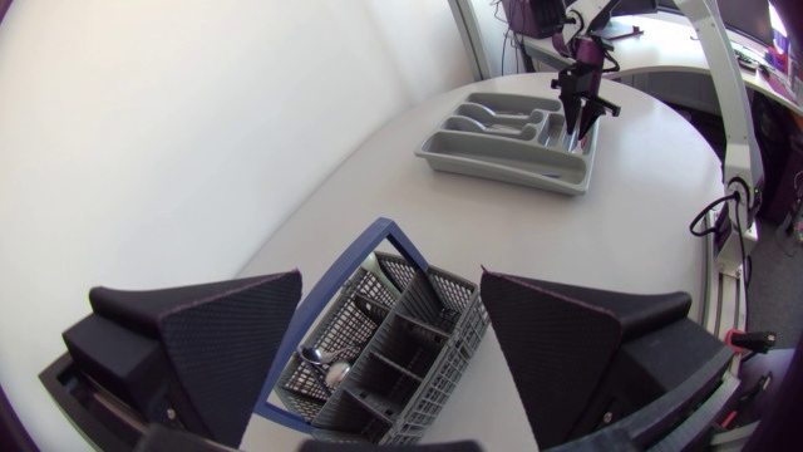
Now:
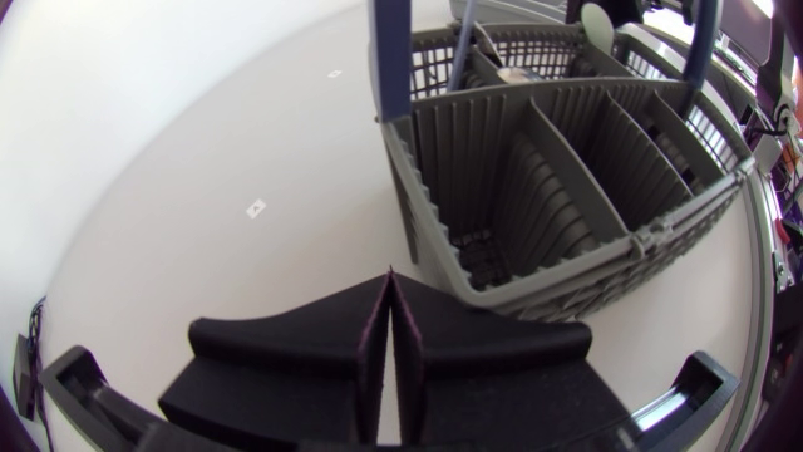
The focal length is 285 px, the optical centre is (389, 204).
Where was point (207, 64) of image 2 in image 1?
[246, 235]
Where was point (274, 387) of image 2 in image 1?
on the gripper
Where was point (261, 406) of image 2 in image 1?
on the gripper
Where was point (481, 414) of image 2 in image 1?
on the gripper
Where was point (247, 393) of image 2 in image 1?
on the gripper
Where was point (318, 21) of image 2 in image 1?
[327, 174]
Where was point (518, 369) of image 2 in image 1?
on the gripper
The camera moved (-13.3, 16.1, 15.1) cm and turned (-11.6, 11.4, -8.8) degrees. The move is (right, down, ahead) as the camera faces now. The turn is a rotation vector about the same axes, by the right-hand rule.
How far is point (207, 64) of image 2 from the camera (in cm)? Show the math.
Same point in image 1: (246, 235)
Lens distortion: too large to triangulate
Depth ≈ 42.7 cm
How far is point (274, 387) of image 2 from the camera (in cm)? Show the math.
Same point in image 1: it moves with the camera, so can't triangulate
Depth ≈ 3.7 cm
